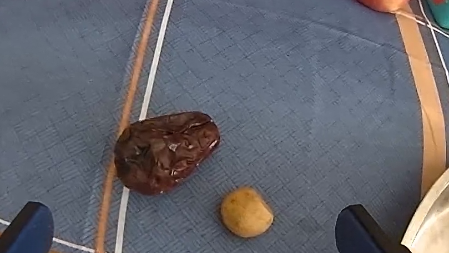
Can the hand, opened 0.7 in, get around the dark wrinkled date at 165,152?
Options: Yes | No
No
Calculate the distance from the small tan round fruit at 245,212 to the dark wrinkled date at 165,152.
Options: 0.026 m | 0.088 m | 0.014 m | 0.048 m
0.048 m
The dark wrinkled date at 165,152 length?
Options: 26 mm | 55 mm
55 mm
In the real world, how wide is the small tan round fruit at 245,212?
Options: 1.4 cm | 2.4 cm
2.4 cm
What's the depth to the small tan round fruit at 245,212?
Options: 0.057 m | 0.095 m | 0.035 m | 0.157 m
0.157 m
